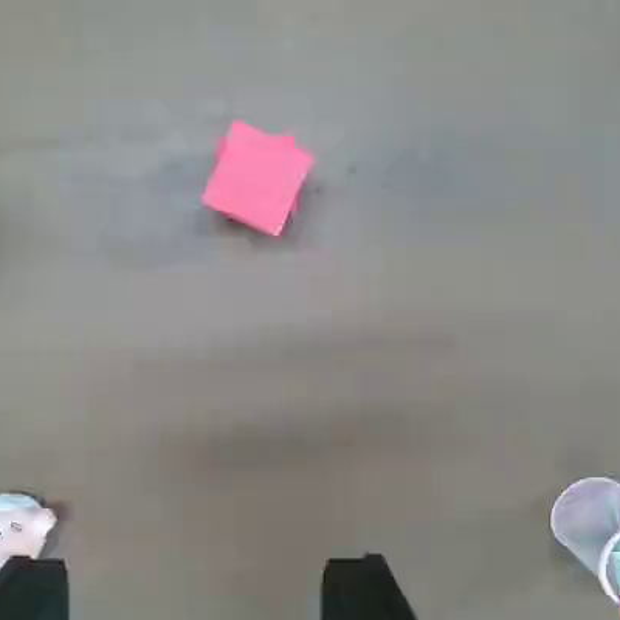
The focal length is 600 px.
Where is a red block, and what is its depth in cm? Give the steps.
Position in the image: (261, 169)
Endpoints: (237, 221), (274, 135)
Apparent size = sqrt((274 - 237)**2 + (221 - 135)**2) = 94 px
Physical size ~ 6.3 cm
Depth = focal length * physical size / apparent size = 600 * 6.3 / 94 = 40.2 cm
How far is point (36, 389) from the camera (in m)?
0.578
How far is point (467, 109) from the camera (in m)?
0.515
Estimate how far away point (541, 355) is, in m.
0.564
